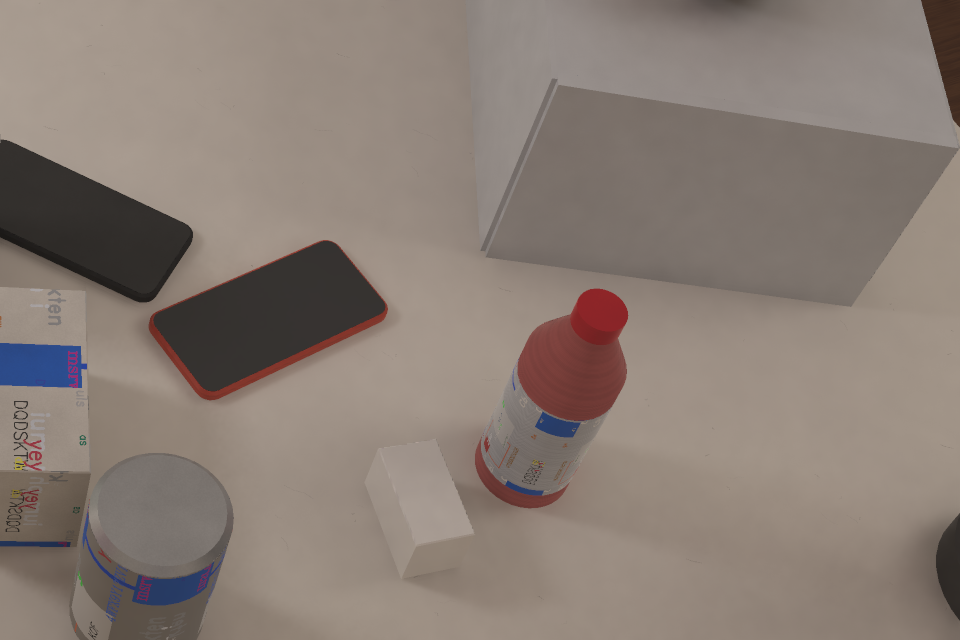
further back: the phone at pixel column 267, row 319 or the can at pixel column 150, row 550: The phone.
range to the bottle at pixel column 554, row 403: 109 cm.
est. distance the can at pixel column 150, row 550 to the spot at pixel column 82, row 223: 31 cm.
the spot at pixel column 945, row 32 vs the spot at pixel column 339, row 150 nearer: The spot at pixel column 339, row 150.
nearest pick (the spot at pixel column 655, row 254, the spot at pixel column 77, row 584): The spot at pixel column 77, row 584.
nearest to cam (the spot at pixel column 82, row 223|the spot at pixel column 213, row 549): The spot at pixel column 213, row 549.
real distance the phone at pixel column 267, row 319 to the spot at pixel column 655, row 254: 27 cm.
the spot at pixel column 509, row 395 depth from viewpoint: 112 cm.
